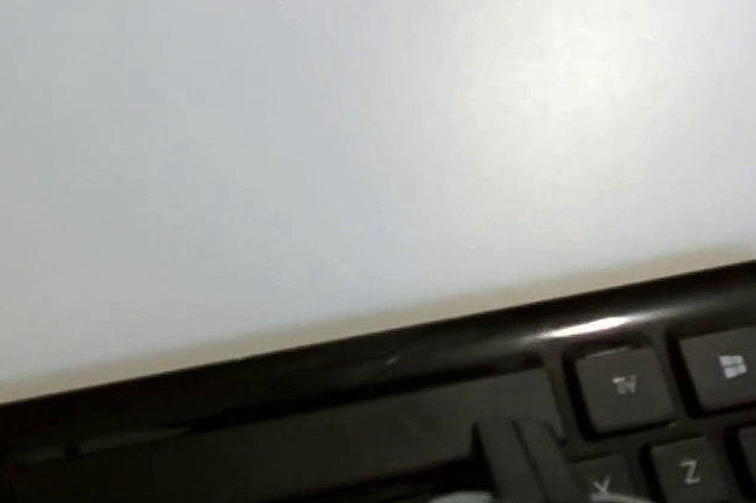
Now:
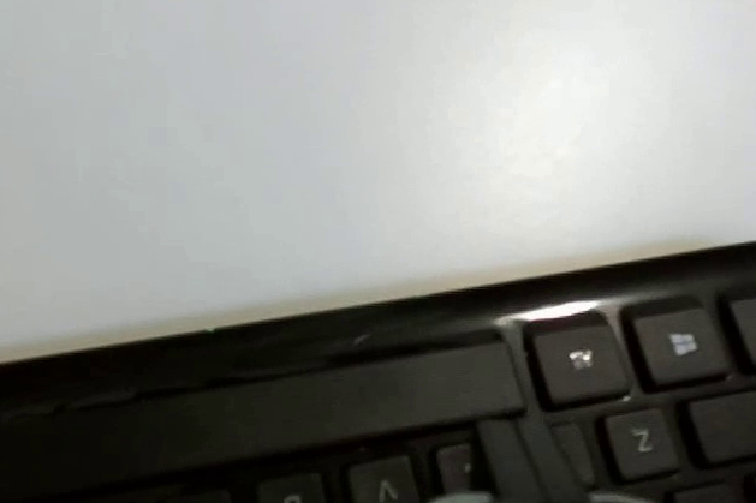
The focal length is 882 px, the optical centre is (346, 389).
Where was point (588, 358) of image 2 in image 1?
[632, 383]
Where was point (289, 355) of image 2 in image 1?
[320, 387]
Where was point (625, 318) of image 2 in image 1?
[670, 339]
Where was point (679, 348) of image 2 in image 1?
[729, 371]
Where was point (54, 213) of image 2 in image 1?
[72, 234]
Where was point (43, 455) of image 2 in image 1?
[71, 499]
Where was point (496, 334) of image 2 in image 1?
[535, 358]
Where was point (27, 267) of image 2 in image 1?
[46, 293]
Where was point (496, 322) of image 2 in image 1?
[534, 344]
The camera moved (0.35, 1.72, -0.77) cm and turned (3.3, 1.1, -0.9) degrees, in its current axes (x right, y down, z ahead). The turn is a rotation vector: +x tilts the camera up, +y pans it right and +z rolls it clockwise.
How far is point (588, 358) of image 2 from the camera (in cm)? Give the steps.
Match in image 1: (632, 383)
Lens distortion: small
With the camera's turn undone = (632, 383) rotated by (-3.3, -1.1, 0.9) degrees = (613, 438)
Shift in y = 438 - 358 = 80 px
Pixels from centre = 438 - 389 = 49 px
Depth = (focal length × move down - pixels from centre × move ahead) / shift = (882 × 1.72 - 49 × (-0.77)) / 80 = (1517.04 - (-37.73)) / 80 = 1554.77 / 80 = 19.4 cm
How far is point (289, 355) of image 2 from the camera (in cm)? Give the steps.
Match in image 1: (320, 387)
Lens distortion: small
With the camera's turn undone = (320, 387) rotated by (-3.3, -1.1, 0.9) degrees = (303, 437)
Shift in y = 437 - 355 = 82 px
Pixels from centre = 437 - 389 = 48 px
Depth = (focal length × move down - pixels from centre × move ahead) / shift = (882 × 1.72 - 48 × (-0.77)) / 82 = (1517.04 - (-36.96)) / 82 = 1554 / 82 = 19.0 cm
